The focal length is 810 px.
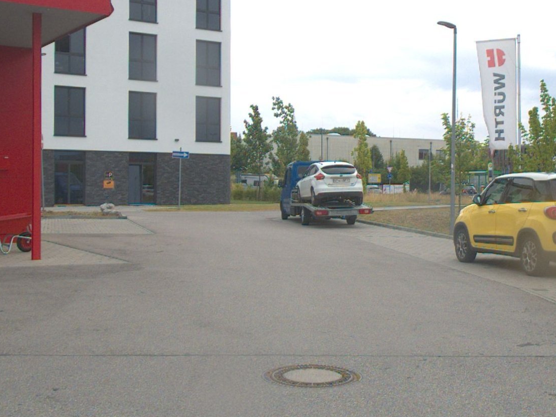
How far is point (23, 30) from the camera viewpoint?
15703 mm

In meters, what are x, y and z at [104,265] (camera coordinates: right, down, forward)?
(-2.80, 0.88, 13.51)

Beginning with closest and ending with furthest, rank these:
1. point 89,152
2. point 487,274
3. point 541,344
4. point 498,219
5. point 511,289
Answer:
point 541,344 < point 511,289 < point 487,274 < point 498,219 < point 89,152

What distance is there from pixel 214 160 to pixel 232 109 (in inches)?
127

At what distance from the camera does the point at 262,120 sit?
59.2 metres

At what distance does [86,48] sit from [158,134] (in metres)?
6.00

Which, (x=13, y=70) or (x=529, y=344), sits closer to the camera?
(x=529, y=344)

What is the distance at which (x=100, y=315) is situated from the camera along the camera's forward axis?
28.9 ft

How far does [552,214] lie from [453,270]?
1.87m

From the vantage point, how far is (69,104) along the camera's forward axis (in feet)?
146

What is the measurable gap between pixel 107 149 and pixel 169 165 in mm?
3739

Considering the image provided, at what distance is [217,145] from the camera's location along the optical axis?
4908 centimetres

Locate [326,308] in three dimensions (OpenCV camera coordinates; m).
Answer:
(0.56, 1.09, 9.36)

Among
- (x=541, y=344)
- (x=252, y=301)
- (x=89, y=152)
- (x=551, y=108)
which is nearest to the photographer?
(x=541, y=344)

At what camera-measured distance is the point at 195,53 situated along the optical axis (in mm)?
48237

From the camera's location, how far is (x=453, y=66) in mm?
23743

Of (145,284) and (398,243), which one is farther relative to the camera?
(398,243)

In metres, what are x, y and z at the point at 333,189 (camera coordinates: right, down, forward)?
(1.89, -0.61, 27.56)

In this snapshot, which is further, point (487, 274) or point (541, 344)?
point (487, 274)

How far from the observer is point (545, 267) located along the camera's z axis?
13064 millimetres

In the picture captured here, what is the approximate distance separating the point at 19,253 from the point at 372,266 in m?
6.59

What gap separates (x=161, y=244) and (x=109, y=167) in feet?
92.8

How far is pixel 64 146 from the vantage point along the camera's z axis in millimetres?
44355
